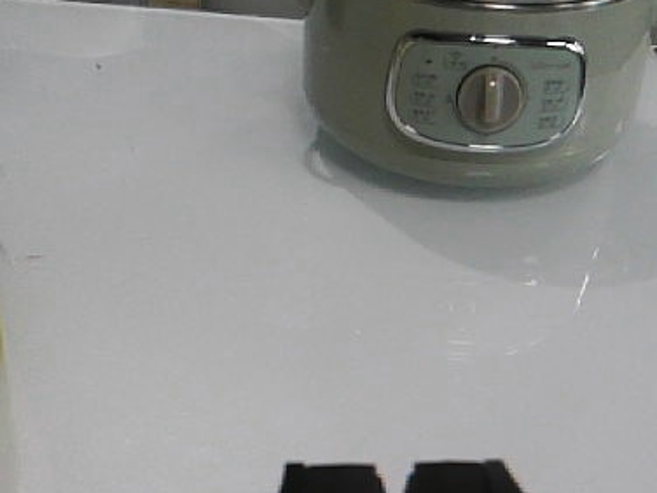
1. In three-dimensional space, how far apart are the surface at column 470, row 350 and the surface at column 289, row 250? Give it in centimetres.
Around 13.9 cm.
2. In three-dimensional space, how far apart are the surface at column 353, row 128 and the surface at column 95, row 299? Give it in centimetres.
Around 20.2 cm.
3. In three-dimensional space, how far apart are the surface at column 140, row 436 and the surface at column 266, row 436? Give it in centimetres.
Around 6.0 cm.
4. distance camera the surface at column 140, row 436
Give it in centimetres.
Around 41.7 cm.
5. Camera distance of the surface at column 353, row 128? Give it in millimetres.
Around 581 mm.
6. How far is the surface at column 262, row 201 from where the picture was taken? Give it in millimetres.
Around 586 mm.
